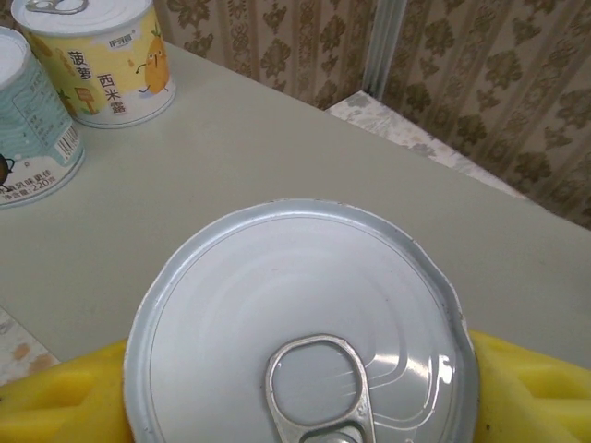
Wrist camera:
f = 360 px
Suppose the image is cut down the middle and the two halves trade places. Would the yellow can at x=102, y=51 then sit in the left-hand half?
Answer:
No.
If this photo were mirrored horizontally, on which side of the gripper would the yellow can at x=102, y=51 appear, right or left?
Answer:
Right.
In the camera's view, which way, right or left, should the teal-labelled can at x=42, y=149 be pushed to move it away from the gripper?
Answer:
Left.
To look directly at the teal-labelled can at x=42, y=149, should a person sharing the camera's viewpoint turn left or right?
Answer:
Left.
